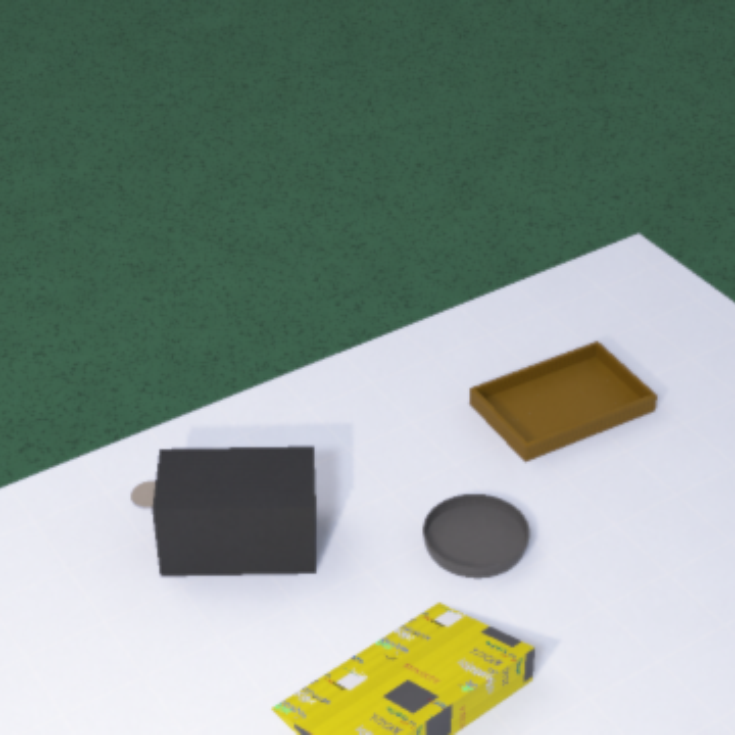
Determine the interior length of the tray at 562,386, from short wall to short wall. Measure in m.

0.091 metres.

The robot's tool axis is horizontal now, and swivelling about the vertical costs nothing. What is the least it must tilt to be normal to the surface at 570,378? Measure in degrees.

88 degrees.

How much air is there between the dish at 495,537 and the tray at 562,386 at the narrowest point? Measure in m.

0.045 metres.

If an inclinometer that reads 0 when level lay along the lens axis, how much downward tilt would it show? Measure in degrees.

39 degrees.

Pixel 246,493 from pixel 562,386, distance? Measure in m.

0.242 metres.

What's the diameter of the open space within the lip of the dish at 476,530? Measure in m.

0.058 metres.

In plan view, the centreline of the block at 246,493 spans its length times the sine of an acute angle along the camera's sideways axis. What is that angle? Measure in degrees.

89 degrees.

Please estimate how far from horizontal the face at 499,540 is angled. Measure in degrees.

0 degrees.

